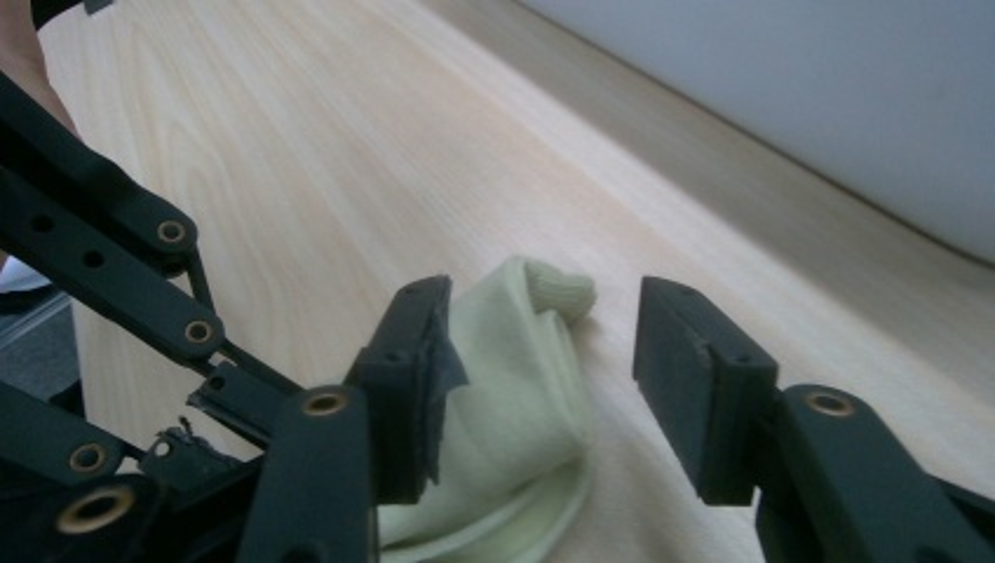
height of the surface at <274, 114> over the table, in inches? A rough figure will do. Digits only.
0
